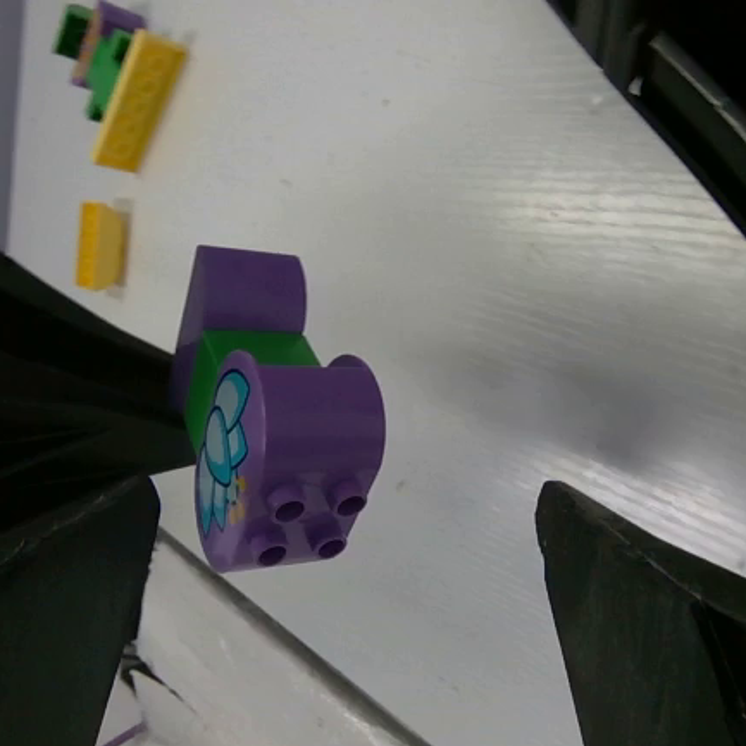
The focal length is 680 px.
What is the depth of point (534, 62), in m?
0.260
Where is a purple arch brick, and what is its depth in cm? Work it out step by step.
Pixel: (310, 421)
Edges: (285, 563), (294, 367)
Size in pixels = sqrt((294 - 285)**2 + (563 - 367)**2) = 196 px
Real size ~ 4.8 cm
Depth = focal length * real size / size in pixels = 680 * 4.8 / 196 = 16.7 cm
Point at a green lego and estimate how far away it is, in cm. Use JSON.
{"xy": [66, 50], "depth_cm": 46.9}
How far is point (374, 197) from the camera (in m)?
0.322
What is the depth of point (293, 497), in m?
0.154
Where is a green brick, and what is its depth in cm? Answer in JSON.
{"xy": [273, 348], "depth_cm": 18.8}
